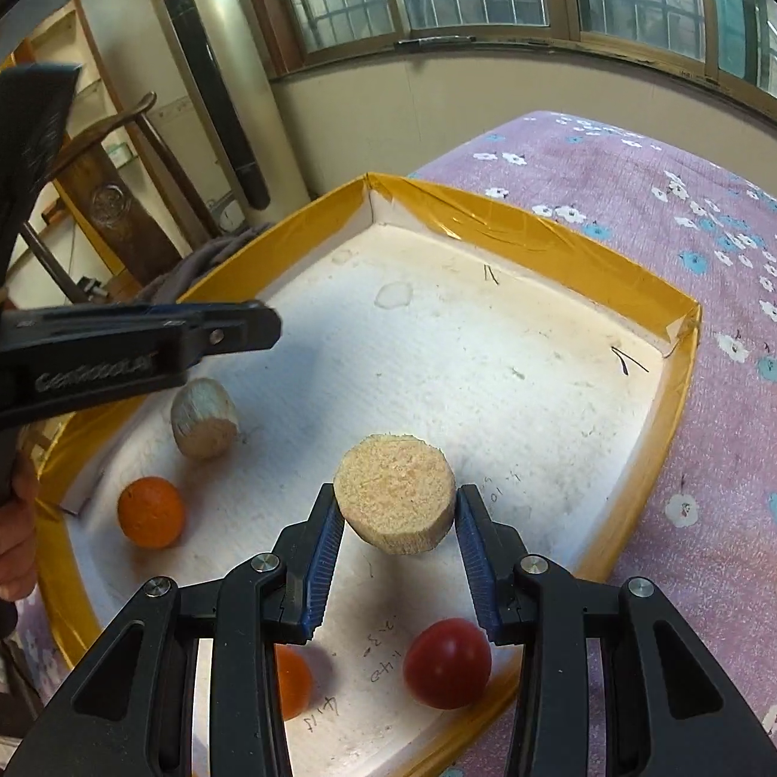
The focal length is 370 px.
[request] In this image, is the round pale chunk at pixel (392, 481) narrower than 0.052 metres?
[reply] Yes.
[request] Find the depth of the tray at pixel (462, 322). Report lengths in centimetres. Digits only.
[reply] 18.9
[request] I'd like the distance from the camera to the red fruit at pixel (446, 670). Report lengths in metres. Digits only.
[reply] 0.088
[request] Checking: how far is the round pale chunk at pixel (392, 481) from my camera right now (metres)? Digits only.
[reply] 0.107
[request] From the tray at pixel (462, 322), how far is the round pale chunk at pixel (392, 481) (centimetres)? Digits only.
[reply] 11.1
